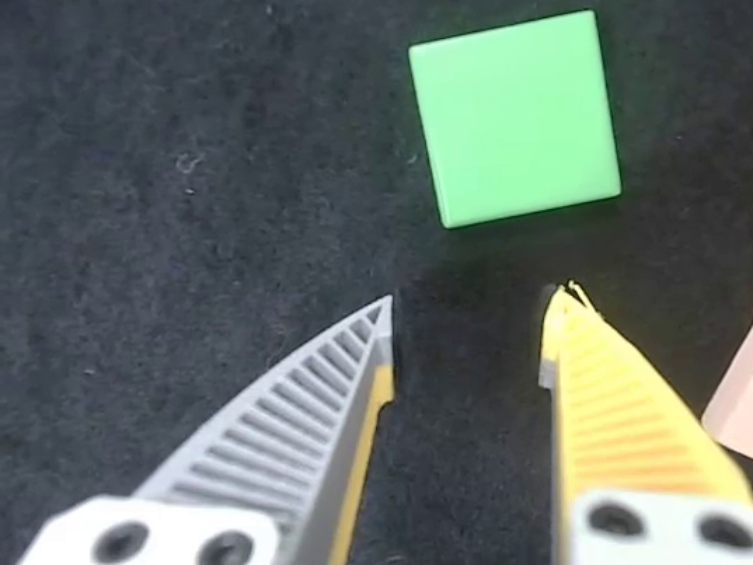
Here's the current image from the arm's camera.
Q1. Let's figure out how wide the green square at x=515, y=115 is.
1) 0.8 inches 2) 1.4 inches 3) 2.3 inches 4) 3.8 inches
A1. 2

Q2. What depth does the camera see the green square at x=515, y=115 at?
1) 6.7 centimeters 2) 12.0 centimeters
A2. 2

